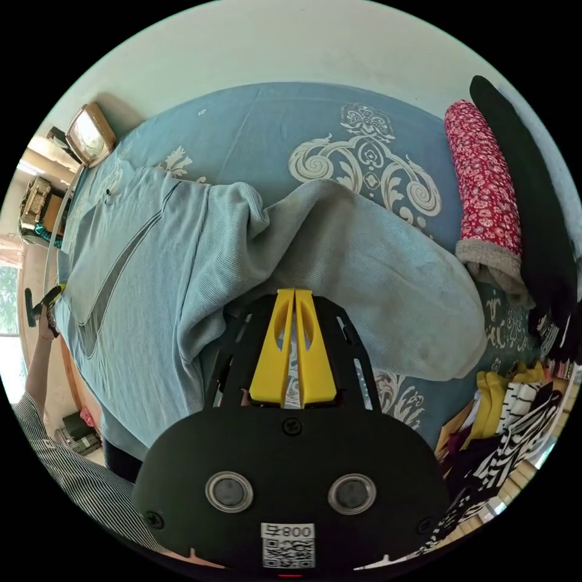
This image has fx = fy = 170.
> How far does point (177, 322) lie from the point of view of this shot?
approximately 262mm
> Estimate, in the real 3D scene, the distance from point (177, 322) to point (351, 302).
approximately 297mm
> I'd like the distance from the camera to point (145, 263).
approximately 272mm
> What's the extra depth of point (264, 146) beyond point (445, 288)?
approximately 63mm
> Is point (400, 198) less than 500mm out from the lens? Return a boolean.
true
